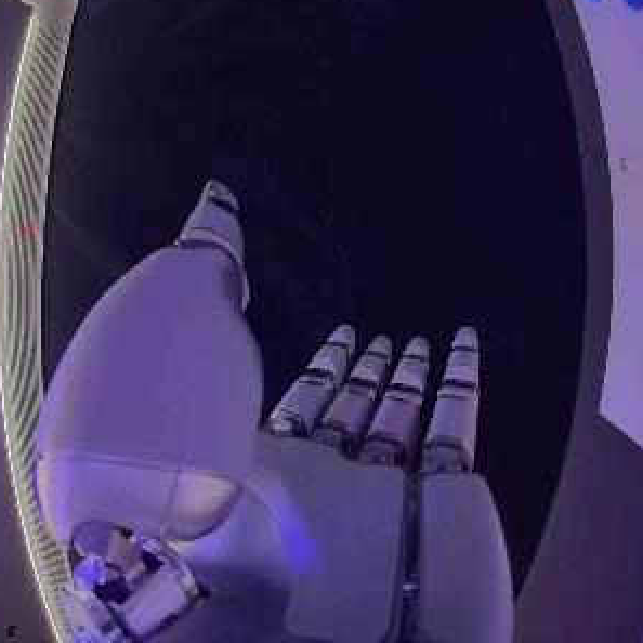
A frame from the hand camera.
How far is the spot at (280, 317) from me, looking through this camera? Measure in cm.
Answer: 53.4
Work out which of the spot at (492, 185) and the spot at (94, 22) is closer to the camera.
Answer: spot at (492, 185)
Which of the spot at (191, 152) and the spot at (42, 159) is at the front, depth-wise?
Answer: spot at (191, 152)
Estimate the distance from the camera to the spot at (22, 161). Measure in cm.
Answer: 64.0
Determine the distance from the spot at (492, 185) to the spot at (50, 169). Measure in cm.
Answer: 137.4
Quick one: depth of the spot at (50, 169)? Measure in cm.
Answer: 74.0
Q: distance between the spot at (280, 317) and the spot at (22, 161)? Measure in cm.
Answer: 111.0
